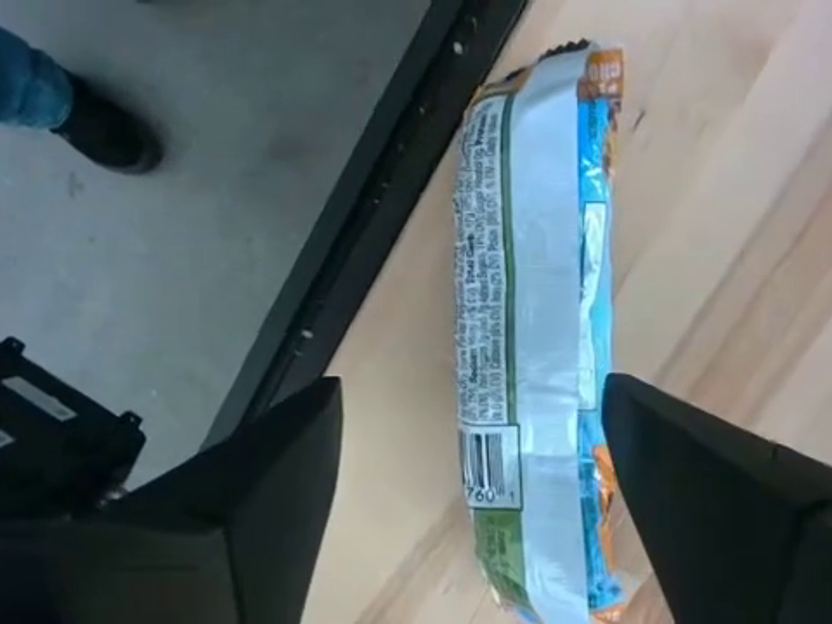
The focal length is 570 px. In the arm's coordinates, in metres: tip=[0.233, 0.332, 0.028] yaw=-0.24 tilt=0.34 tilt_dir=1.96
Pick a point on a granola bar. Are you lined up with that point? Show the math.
Granola bar: pixel (536, 330)
Where the gripper would land: (494, 392)
Gap right in the picture: about 0.009 m
Gap up in the picture: about 0.015 m
Picture right, in the arm's axes = (cos(yaw), sin(yaw)) = (cos(-0.24), sin(-0.24)) = (0.971, -0.238)
Picture up, in the arm's axes = (-sin(yaw), cos(yaw)) = (0.238, 0.971)
Move = gap right * picture right + gap up * picture up = 0.009 * (0.971, -0.238) + 0.015 * (0.238, 0.971) = (0.012, 0.012) m
Goal = tip + move = (0.233, 0.332) + (0.012, 0.012) = (0.245, 0.344) m
Distance to move = sqrt(0.012^2 + 0.012^2) = 0.017 m
Lined up (within 0.02 m)? 0.017 < 0.02, so yes
